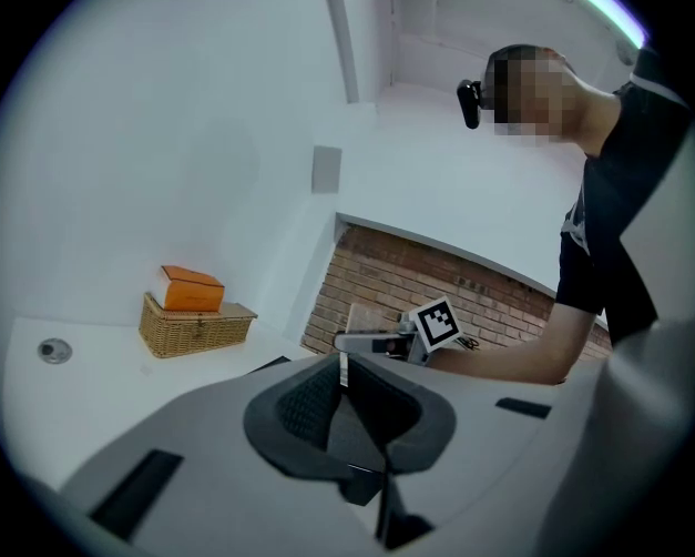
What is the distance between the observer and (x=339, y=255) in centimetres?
90.0

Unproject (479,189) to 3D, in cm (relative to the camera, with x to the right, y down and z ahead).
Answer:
(71.5, -48.3, 70.3)

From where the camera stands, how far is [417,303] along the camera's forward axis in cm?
80.1

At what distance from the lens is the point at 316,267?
0.794 metres

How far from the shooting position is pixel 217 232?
389 millimetres

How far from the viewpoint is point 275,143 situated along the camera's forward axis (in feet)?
1.464

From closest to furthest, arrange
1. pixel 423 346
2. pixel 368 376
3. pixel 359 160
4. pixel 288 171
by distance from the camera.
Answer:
pixel 368 376 < pixel 423 346 < pixel 288 171 < pixel 359 160

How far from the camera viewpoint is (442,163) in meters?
0.753

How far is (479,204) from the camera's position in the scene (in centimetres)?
69.2

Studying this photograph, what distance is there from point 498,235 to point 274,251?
1.067m

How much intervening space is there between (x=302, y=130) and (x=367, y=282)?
2.466 feet

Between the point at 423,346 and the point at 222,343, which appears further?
the point at 222,343

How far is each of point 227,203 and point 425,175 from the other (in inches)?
35.22

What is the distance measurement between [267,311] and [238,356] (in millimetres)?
315

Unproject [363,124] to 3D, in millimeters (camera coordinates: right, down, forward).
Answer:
(94, -923, 791)

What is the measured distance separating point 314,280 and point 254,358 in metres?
0.465

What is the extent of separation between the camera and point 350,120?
0.714 m

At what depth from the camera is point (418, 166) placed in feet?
2.519

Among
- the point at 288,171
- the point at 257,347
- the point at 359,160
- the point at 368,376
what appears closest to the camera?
the point at 368,376

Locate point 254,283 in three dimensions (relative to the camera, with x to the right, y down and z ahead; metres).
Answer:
(-0.366, 0.020, 0.609)

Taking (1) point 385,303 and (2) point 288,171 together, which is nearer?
(2) point 288,171

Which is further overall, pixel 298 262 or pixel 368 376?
pixel 298 262

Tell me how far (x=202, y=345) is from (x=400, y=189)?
0.979 m
